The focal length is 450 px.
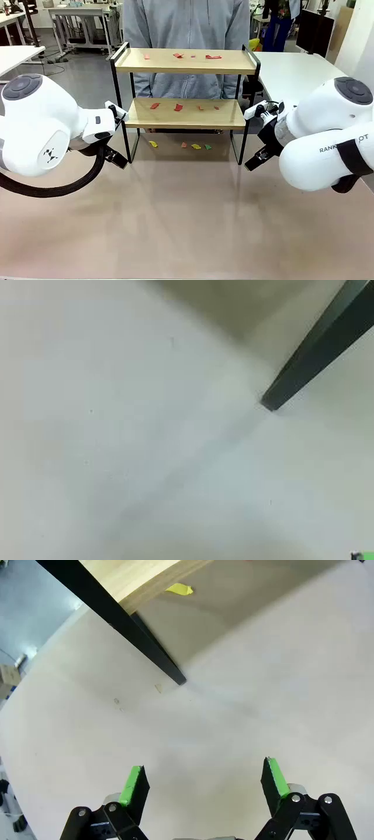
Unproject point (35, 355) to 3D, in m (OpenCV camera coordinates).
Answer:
(-0.092, -0.039, 0.264)

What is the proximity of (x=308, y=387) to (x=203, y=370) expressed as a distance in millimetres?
66

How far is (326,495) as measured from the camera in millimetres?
262

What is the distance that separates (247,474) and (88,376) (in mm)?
110

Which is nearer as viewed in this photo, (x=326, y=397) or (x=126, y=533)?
(x=126, y=533)

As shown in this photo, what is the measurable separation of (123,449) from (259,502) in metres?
0.085

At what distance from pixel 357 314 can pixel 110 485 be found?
16.8 centimetres

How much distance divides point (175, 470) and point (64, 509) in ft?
0.223

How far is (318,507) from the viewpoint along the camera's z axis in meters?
0.260

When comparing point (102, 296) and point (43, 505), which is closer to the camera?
point (43, 505)

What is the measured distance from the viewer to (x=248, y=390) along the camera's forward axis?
27.0cm

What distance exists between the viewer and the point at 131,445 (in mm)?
258

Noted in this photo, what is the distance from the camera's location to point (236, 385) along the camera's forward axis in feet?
0.885

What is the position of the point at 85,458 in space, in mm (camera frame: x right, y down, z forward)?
(-58, 22, 255)

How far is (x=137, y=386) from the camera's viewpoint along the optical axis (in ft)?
0.869

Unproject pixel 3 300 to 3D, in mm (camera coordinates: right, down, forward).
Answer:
(-119, -77, 269)

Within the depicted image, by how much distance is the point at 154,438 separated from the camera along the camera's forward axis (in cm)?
26.0

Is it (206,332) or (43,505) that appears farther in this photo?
(206,332)

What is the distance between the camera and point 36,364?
263mm

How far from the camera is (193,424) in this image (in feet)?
0.865
